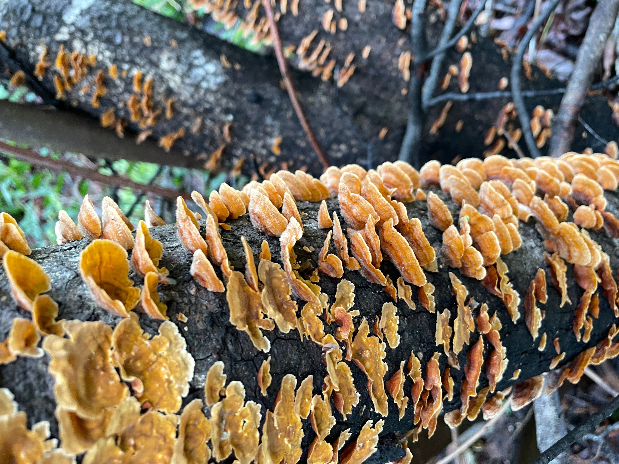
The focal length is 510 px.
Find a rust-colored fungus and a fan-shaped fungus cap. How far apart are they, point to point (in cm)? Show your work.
Rust-colored fungus: at (154, 363), depth ≈ 13.4 cm
Fan-shaped fungus cap: at (85, 368), depth ≈ 12.2 cm
Offset across the image ≈ 1.3 cm
Depth offset = 13.4 − 12.2 = 1.2 cm
Straight-line distance = √(offset across the image² + depth offset²) = √(1.3² + 1.2²) = 1.8 cm
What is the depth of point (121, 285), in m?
0.140
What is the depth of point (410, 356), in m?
0.180
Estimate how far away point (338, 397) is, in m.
0.162
